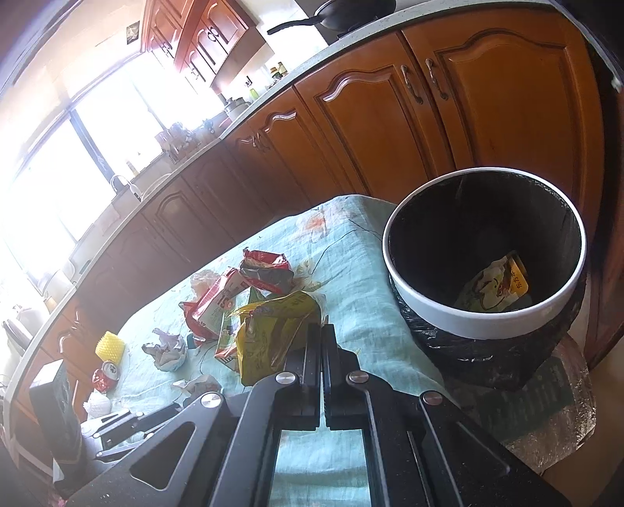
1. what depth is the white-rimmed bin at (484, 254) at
27cm
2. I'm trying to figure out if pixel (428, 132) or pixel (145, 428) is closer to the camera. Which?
pixel (145, 428)
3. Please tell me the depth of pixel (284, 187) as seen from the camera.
133cm
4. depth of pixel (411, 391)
13cm
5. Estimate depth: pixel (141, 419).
15cm
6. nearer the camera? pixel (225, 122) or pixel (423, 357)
pixel (423, 357)
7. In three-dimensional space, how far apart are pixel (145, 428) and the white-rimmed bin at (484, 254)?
44cm
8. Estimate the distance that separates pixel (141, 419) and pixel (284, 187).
133cm
